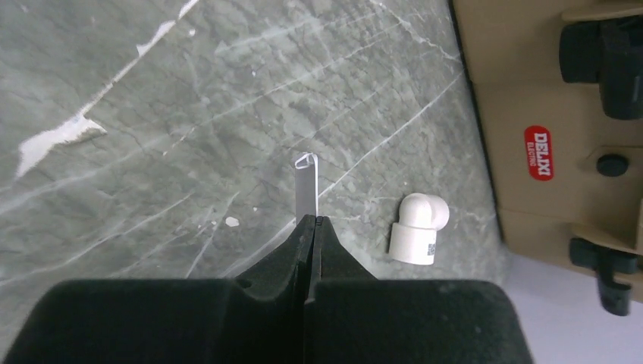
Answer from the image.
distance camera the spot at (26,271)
12.2 cm
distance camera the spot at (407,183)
30.1 cm
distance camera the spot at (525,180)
40.0 cm
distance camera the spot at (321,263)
8.8 cm
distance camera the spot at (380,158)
26.8 cm
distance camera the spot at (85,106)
12.9 cm
